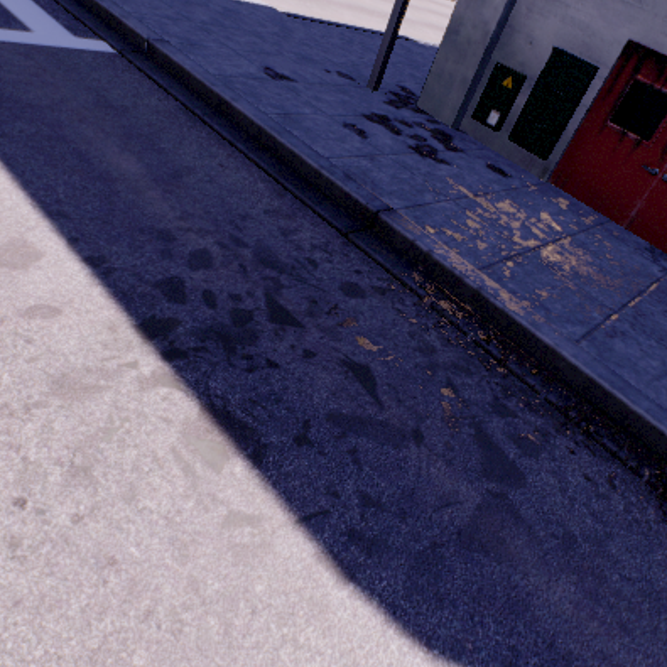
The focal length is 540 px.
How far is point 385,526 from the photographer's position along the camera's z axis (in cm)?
331

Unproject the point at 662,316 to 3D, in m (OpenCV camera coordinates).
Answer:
(4.00, -0.21, 6.36)

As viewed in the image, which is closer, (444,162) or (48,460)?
(48,460)

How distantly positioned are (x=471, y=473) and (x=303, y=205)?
12.1ft

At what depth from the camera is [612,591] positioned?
344 cm

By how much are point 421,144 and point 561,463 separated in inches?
235

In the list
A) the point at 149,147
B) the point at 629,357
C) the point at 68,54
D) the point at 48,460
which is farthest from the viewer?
the point at 68,54

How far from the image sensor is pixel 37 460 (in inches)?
118

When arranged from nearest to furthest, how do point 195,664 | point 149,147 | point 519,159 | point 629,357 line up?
point 195,664, point 629,357, point 149,147, point 519,159

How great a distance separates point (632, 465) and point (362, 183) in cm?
422

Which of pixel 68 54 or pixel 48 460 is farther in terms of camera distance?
pixel 68 54

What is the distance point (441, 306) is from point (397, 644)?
127 inches

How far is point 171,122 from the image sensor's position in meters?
6.82

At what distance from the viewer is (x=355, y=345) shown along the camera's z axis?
4552 millimetres

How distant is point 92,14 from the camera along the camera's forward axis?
8.90m

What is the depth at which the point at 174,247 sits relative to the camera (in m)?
4.82

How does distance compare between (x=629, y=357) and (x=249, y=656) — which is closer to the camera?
(x=249, y=656)

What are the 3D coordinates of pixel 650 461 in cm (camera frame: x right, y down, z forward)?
(268, 108, 446)

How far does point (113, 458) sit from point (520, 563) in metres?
2.54

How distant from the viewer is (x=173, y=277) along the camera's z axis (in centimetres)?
450

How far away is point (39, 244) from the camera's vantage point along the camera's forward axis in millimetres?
4312

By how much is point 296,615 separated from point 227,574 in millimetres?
404

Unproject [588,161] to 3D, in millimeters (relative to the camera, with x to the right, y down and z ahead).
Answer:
(4260, -2877, 8710)
